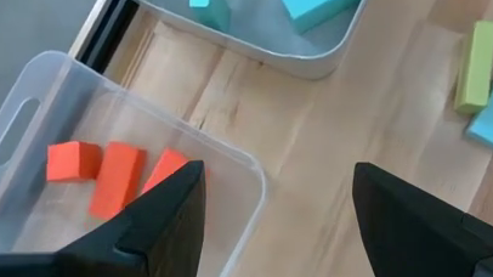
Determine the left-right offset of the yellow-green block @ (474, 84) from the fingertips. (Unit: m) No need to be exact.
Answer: right by 0.14
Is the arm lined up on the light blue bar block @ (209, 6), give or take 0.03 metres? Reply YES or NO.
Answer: NO.
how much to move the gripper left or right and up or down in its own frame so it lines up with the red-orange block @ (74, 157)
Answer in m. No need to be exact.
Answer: left by 0.15; down by 0.08
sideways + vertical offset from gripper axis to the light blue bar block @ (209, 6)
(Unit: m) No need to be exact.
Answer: left by 0.04; up by 0.03
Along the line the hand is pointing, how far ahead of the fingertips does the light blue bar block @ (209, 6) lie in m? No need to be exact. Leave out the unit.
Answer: 0.20
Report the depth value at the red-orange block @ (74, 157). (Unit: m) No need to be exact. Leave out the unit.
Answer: 0.31
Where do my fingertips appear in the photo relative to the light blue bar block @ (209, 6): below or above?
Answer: Below.
